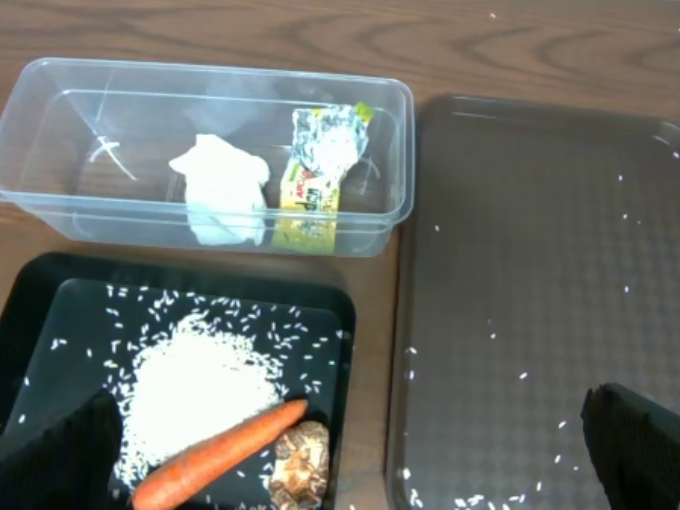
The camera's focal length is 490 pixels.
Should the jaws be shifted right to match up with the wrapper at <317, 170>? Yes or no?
No
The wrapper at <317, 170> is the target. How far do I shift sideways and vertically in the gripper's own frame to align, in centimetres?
The alignment correction needed for the wrapper at <317, 170> in the gripper's frame is 3.3 centimetres to the left and 6.3 centimetres down.
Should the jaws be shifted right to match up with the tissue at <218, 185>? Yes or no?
No
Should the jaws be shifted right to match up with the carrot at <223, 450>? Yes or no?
No
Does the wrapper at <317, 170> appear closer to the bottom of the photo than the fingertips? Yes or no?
No.
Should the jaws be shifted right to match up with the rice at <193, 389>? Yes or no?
No
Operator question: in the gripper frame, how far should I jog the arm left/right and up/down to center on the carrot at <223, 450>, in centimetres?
To center the carrot at <223, 450> on the tool axis, the gripper moves 9.5 centimetres to the left and 22.3 centimetres down.
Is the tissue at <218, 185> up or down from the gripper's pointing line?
In the gripper's own frame, pointing straight at the tissue at <218, 185> requires the gripper to move down.
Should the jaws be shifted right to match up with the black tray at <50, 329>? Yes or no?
No
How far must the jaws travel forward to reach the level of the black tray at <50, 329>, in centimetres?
Looks like 25.7 centimetres.
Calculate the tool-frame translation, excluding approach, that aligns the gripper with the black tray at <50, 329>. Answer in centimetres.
It's 25.1 centimetres to the left and 17.3 centimetres down.
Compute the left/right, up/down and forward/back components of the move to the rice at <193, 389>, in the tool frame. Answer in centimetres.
In the end effector's own frame, reaching the rice at <193, 389> takes a move of 12.8 centimetres to the left, 20.7 centimetres down and 22.5 centimetres forward.
